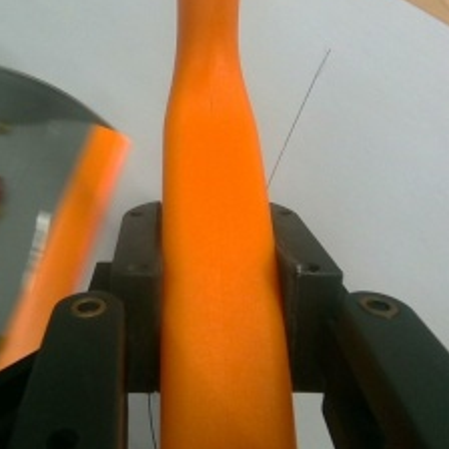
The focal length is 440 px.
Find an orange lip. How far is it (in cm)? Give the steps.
Location: (65, 235)
Opposite edges: (42, 248), (85, 266)
Apparent size = √((85 - 42)² + (266 - 248)²) = 47 px
Real size ≈ 1.8 cm
Distance from the camera = focal length × real size / apparent size = 440 × 1.8 / 47 = 16.9 cm
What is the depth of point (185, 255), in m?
0.09
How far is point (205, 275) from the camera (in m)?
0.08
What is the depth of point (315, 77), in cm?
24.1
